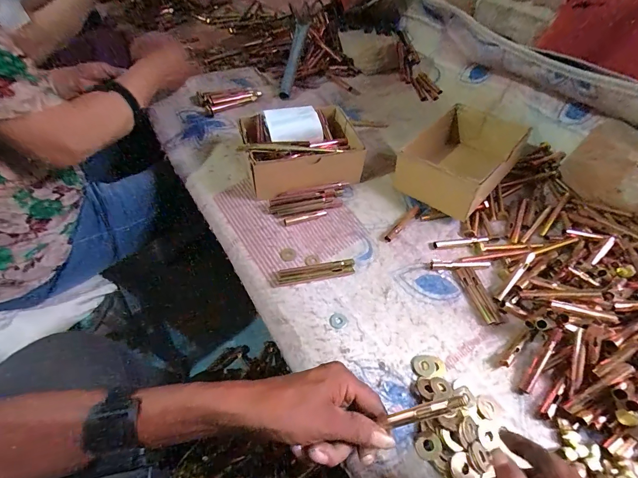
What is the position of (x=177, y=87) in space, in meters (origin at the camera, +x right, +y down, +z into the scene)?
(-0.285, -0.304, 0.662)

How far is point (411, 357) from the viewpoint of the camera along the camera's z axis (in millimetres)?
391

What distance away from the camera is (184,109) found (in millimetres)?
659

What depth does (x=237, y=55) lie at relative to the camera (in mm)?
788

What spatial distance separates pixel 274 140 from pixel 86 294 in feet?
1.45

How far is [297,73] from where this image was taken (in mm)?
723

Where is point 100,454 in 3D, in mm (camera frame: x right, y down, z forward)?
(-177, 174, 267)

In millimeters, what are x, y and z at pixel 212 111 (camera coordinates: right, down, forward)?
(-205, -246, 635)

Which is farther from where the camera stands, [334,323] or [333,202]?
[333,202]

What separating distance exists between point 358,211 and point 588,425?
14.49 inches

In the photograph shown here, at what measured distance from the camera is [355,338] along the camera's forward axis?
0.40 m

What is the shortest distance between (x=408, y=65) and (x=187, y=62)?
516 mm

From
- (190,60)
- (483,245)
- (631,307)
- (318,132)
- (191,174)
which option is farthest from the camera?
(190,60)

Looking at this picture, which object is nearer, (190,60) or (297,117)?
(297,117)

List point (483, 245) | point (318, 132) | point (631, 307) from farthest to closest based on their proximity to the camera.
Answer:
point (318, 132)
point (483, 245)
point (631, 307)

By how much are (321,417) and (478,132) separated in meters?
0.52

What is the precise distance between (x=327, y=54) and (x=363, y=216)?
0.46 metres

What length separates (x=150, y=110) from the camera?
2.063 feet

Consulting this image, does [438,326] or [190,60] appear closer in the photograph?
[438,326]

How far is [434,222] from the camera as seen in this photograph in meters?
0.52

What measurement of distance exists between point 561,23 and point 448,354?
22.08 inches

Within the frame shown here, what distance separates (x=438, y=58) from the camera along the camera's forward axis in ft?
2.44

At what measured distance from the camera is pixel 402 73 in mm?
795
